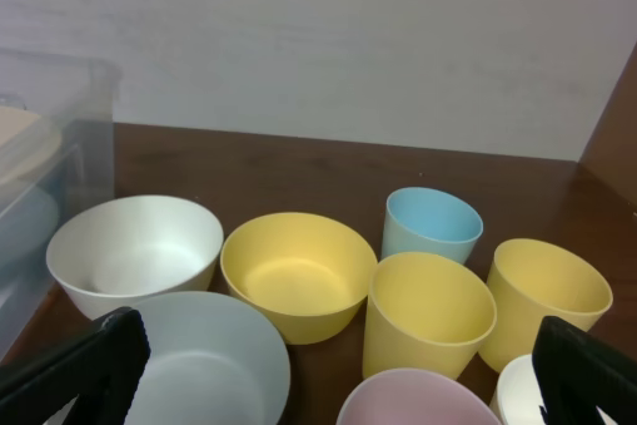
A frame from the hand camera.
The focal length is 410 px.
Input: If a scanner read this picture from top to bottom, which of the yellow cup at pixel <431, 316> or the blue cup at pixel <433, 223> would get scanned last?
Output: the yellow cup
Input: Would turning the camera to the left make the yellow cup at pixel <431, 316> drift toward the edge of the frame?
Output: yes
